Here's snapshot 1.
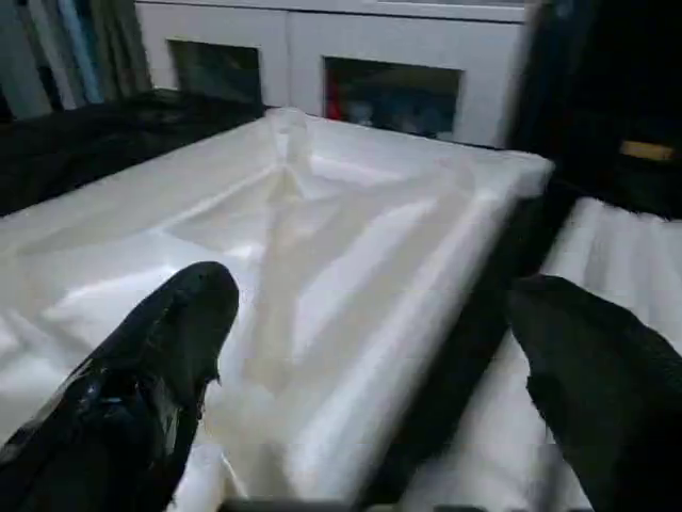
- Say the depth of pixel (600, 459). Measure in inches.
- 2.6 in
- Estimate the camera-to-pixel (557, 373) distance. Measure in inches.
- 3.0 in
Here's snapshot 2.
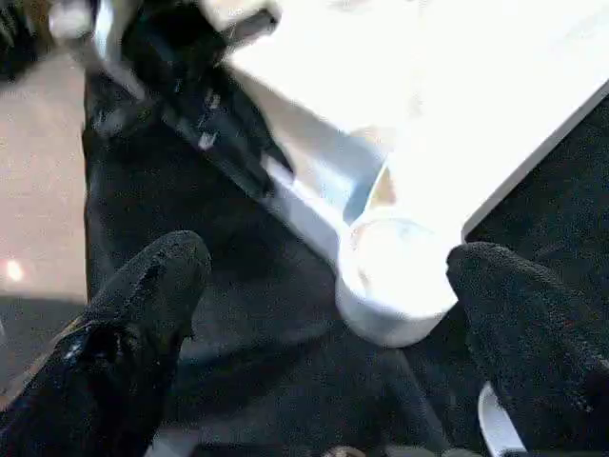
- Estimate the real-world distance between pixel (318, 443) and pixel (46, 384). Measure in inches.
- 4.4 in
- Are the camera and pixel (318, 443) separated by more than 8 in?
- no
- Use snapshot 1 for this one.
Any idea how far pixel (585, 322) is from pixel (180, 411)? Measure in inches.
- 2.7 in
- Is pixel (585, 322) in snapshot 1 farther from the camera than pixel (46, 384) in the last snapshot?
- yes
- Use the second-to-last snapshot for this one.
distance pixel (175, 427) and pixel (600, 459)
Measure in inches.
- 2.7 in
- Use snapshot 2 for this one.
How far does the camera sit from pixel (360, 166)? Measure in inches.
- 7.9 in
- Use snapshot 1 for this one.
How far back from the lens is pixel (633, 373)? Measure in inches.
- 2.4 in
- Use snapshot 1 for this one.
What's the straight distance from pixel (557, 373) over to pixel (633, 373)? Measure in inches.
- 0.7 in
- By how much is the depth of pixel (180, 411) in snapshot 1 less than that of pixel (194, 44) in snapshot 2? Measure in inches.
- 3.5 in
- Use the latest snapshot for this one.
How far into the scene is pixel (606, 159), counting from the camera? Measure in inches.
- 8.8 in
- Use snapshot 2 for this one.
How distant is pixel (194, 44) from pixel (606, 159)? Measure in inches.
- 9.5 in
